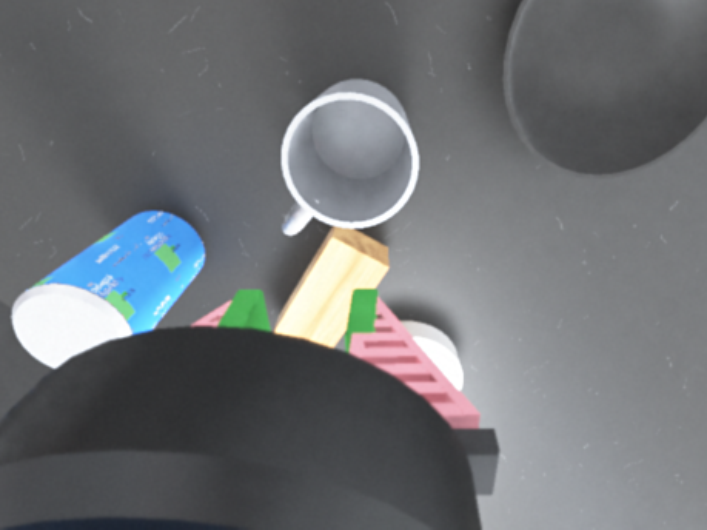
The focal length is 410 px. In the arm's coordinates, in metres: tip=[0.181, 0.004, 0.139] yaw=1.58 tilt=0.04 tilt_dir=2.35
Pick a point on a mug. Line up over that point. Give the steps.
Mug: at (348, 157)
Where the gripper would land: (352, 155)
Gap right in the image ≈ -0.003 m
Gap up in the image ≈ -0.002 m
Image right, in the arm's axes = (cos(yaw), sin(yaw)) = (cos(1.58), sin(1.58)) = (-0.009, 1.000)
Image up, in the arm's axes = (-sin(yaw), cos(yaw)) = (-1.000, -0.009)
Move = gap right * image right + gap up * image up = -0.003 * (-0.009, 1.000) + (-0.002) * (-1.000, -0.009) = (0.002, -0.003) m
Goal = tip + move = (0.181, 0.004) + (0.002, -0.003) = (0.183, 0.001) m
Length of the move = sqrt(0.002^2 + (-0.003)^2) = 0.004 m
Lined up before moving (within 0.02 m)? 0.004 < 0.02, so yes
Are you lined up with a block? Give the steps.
Block: at (333, 285)
Where the gripper would land: (352, 155)
Gap right in the image ≈ -0.019 m
Gap up in the image ≈ -0.097 m
Image right, in the arm's axes = (cos(yaw), sin(yaw)) = (cos(1.58), sin(1.58)) = (-0.009, 1.000)
Image up, in the arm's axes = (-sin(yaw), cos(yaw)) = (-1.000, -0.009)
Move = gap right * image right + gap up * image up = -0.019 * (-0.009, 1.000) + (-0.097) * (-1.000, -0.009) = (0.097, -0.018) m
Goal = tip + move = (0.181, 0.004) + (0.097, -0.018) = (0.278, -0.014) m
Length of the move = sqrt(0.097^2 + (-0.018)^2) = 0.099 m
Lined up (within 0.02 m)? 0.099 >= 0.02, so no
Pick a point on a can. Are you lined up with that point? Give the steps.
Can: at (110, 287)
Where the gripper would land: (352, 155)
Gap right in the image ≈ -0.139 m
Gap up in the image ≈ -0.051 m
Image right, in the arm's axes = (cos(yaw), sin(yaw)) = (cos(1.58), sin(1.58)) = (-0.009, 1.000)
Image up, in the arm's axes = (-sin(yaw), cos(yaw)) = (-1.000, -0.009)
Move = gap right * image right + gap up * image up = -0.139 * (-0.009, 1.000) + (-0.051) * (-1.000, -0.009) = (0.052, -0.139) m
Goal = tip + move = (0.181, 0.004) + (0.052, -0.139) = (0.233, -0.135) m
Length of the move = sqrt(0.052^2 + (-0.139)^2) = 0.148 m
Lined up (within 0.02 m)? 0.148 >= 0.02, so no
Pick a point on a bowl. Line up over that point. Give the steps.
Bowl: at (621, 67)
Where the gripper would land: (352, 155)
Gap right in the image ≈ 0.196 m
Gap up in the image ≈ 0.060 m
Image right, in the arm's axes = (cos(yaw), sin(yaw)) = (cos(1.58), sin(1.58)) = (-0.009, 1.000)
Image up, in the arm's axes = (-sin(yaw), cos(yaw)) = (-1.000, -0.009)
Move = gap right * image right + gap up * image up = 0.196 * (-0.009, 1.000) + 0.060 * (-1.000, -0.009) = (-0.062, 0.195) m
Goal = tip + move = (0.181, 0.004) + (-0.062, 0.195) = (0.119, 0.199) m
Length of the move = sqrt((-0.062)^2 + 0.195^2) = 0.205 m
Lined up before moving (within 0.02 m)? 0.205 >= 0.02, so no
